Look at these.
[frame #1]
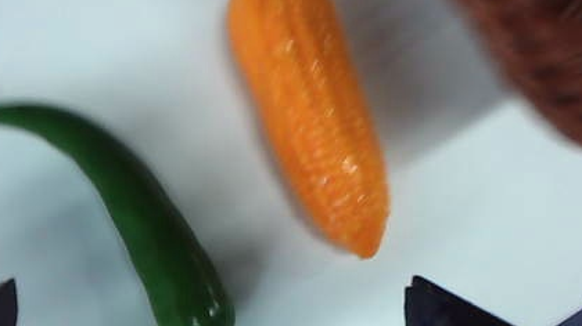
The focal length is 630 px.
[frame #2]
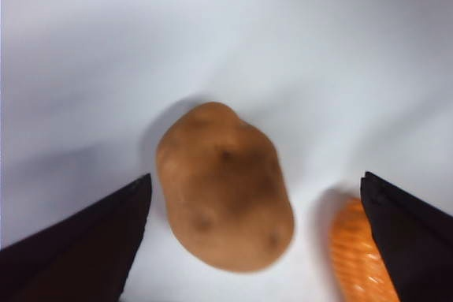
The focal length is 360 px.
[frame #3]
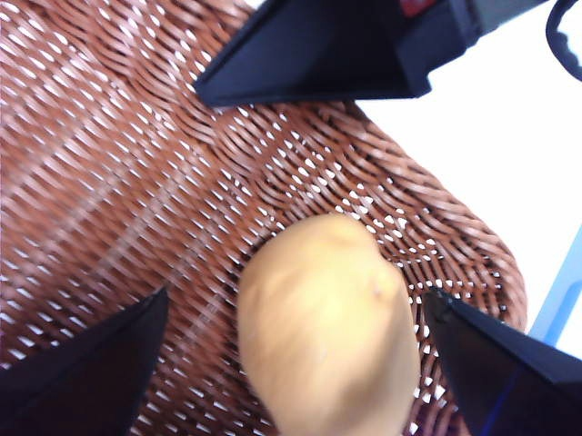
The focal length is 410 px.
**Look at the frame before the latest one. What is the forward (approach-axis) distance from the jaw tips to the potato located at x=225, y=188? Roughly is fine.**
The potato located at x=225, y=188 is 1 in ahead.

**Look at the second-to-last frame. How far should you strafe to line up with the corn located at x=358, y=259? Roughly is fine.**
Just about 2 in right.

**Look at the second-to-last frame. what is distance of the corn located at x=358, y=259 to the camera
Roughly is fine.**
It's 8 in away.

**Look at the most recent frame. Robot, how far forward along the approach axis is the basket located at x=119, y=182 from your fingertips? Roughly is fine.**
3 in from the fingertips.

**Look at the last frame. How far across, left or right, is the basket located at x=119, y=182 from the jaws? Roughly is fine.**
Just about 3 in left.

